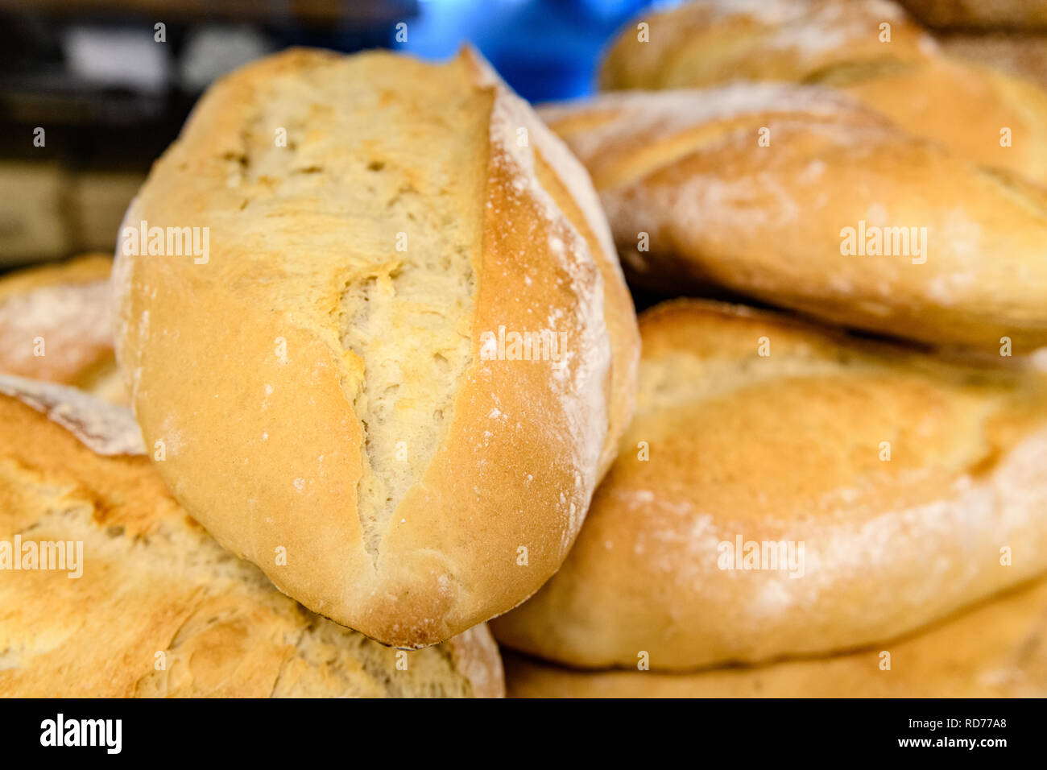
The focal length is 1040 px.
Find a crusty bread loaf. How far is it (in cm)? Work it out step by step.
Position in the image: (378, 335)
Endpoints: (299, 51), (461, 629)
Span in pixels = √((461 − 299)² + (629 − 51)²) = 600 px
True span ≈ 21.0 cm
Distance = focal length × true span ÷ span in pixels = 1040 × 21.0 ÷ 600 = 36.4 cm
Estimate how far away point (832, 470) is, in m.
0.464
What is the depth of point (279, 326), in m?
0.351
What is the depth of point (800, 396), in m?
0.493
